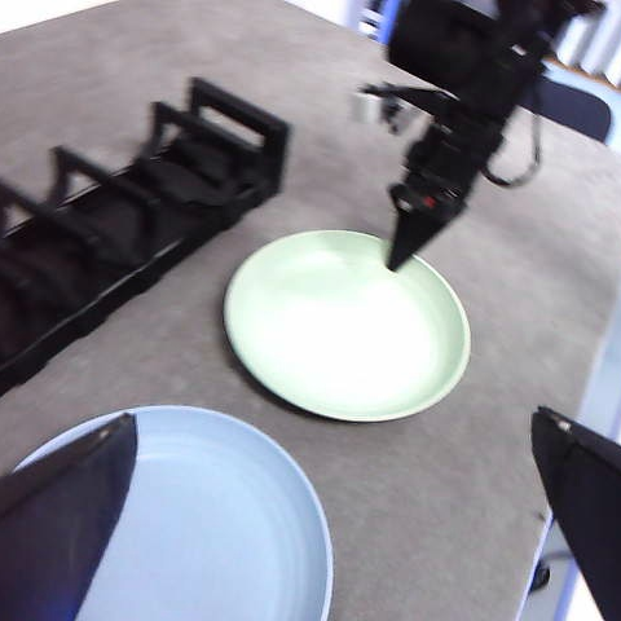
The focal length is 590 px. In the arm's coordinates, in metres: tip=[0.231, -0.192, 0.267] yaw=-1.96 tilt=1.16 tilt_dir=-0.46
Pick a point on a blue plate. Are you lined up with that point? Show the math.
Blue plate: pixel (203, 519)
Going straight down, the gripper lands: below the picture
Error right in the picture ≈ -0.044 m
Error up in the picture ≈ 0.097 m
Picture right, in the arm's axes = (cos(yaw), sin(yaw)) = (cos(-1.96), sin(-1.96)) = (-0.379, -0.925)
Picture up, in the arm's axes = (-sin(yaw), cos(yaw)) = (0.925, -0.379)
Move = error right × picture right + error up × picture up = -0.044 × (-0.379, -0.925) + 0.097 × (0.925, -0.379) = (0.106, 0.004) m
Goal = tip + move = (0.231, -0.192) + (0.106, 0.004) = (0.337, -0.188) m
Length of the move = √(0.106² + 0.004²) = 0.106 m
Lined up (within 0.02 m)? 0.106 ≥ 0.02, so no
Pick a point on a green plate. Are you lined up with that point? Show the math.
Green plate: pixel (344, 324)
Going straight down, the gripper lands: below the picture
Error right in the picture ≈ 0.047 m
Error up in the picture ≈ 0.281 m
Picture right, in the arm's axes = (cos(yaw), sin(yaw)) = (cos(-1.96), sin(-1.96)) = (-0.379, -0.925)
Picture up, in the arm's axes = (-sin(yaw), cos(yaw)) = (0.925, -0.379)
Move = error right × picture right + error up × picture up = 0.047 × (-0.379, -0.925) + 0.281 × (0.925, -0.379) = (0.242, -0.150) m
Goal = tip + move = (0.231, -0.192) + (0.242, -0.150) = (0.473, -0.342) m
Length of the move = √(0.242² + (-0.150)²) = 0.285 m
Lined up (within 0.02 m)? 0.285 ≥ 0.02, so no
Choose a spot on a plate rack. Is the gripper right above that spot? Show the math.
Plate rack: pixel (82, 239)
Going straight down, the gripper lands: below the picture
Error right in the picture ≈ -0.154 m
Error up in the picture ≈ 0.256 m
Picture right, in the arm's axes = (cos(yaw), sin(yaw)) = (cos(-1.96), sin(-1.96)) = (-0.379, -0.925)
Picture up, in the arm's axes = (-sin(yaw), cos(yaw)) = (0.925, -0.379)
Move = error right × picture right + error up × picture up = -0.154 × (-0.379, -0.925) + 0.256 × (0.925, -0.379) = (0.295, 0.045) m
Goal = tip + move = (0.231, -0.192) + (0.295, 0.045) = (0.526, -0.147) m
Length of the move = √(0.295² + 0.045²) = 0.298 m
Lined up (within 0.02 m)? 0.298 ≥ 0.02, so no
